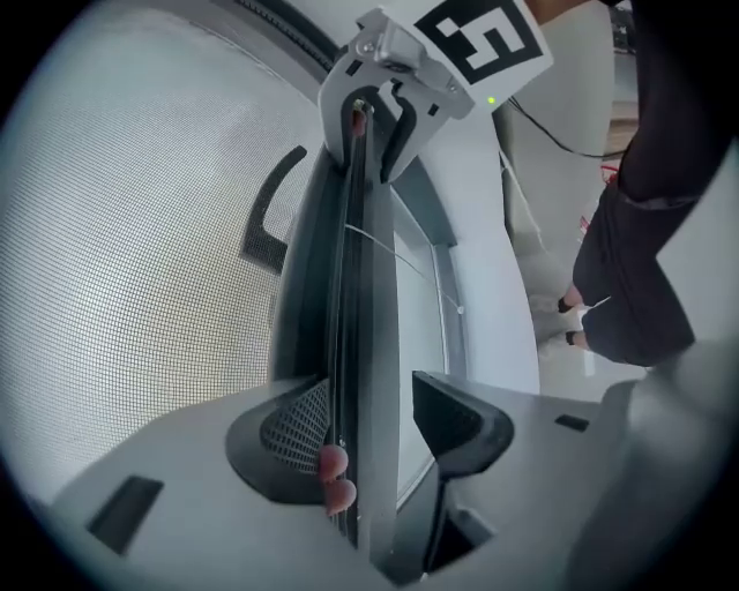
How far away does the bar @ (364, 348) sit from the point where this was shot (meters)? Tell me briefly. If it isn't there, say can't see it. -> Approximately 0.101 metres.
